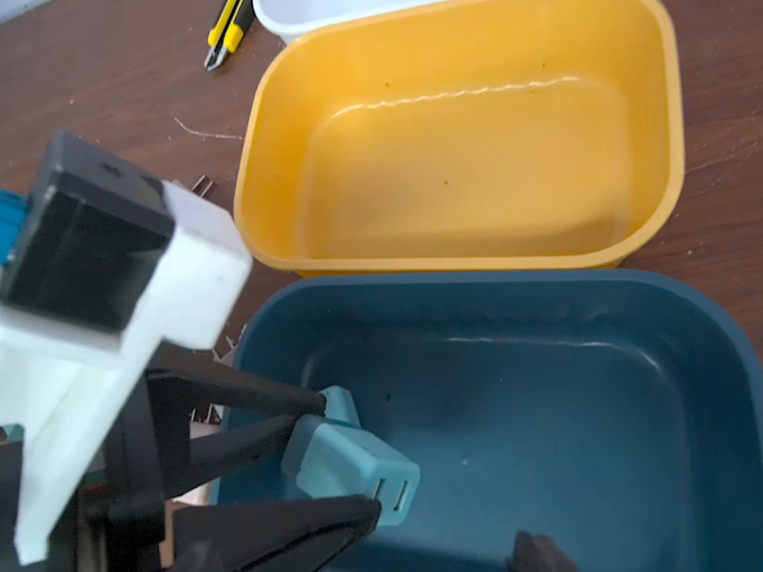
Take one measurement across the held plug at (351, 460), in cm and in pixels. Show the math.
Real size ≈ 5.6 cm
Edge pixels: (299, 423), (410, 503)
Size in the image = √((410 − 299)² + (503 − 423)²) = 137 px
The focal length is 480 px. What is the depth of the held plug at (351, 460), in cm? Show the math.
Depth = focal length × real size ÷ size in the image = 480 × 5.6 ÷ 137 = 19.6 cm
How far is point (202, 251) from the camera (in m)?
0.108
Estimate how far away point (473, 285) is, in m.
0.232
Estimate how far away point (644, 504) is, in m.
0.235
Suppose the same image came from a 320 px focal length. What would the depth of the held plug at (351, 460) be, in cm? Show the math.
Depth = focal length × real size ÷ size in the image = 320 × 5.6 ÷ 137 = 13.1 cm
